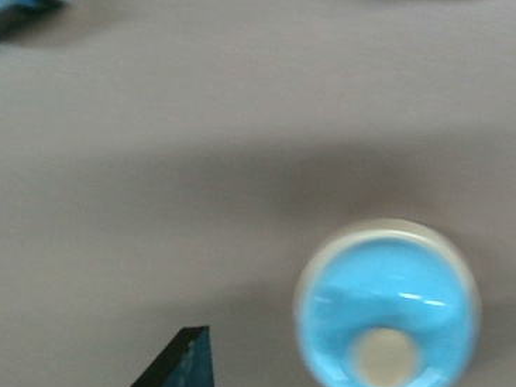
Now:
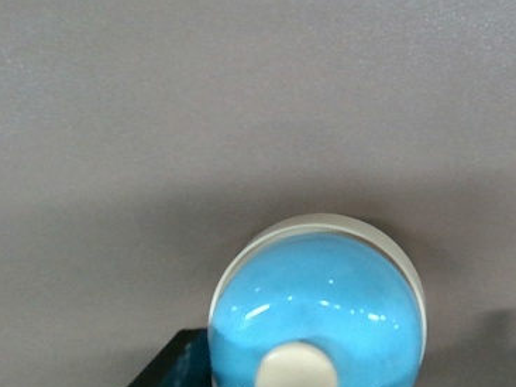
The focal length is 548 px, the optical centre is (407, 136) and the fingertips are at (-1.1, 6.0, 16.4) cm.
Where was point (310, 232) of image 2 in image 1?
[380, 234]
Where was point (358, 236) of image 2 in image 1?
[417, 238]
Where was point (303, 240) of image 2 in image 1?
[376, 243]
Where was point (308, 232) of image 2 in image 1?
[377, 234]
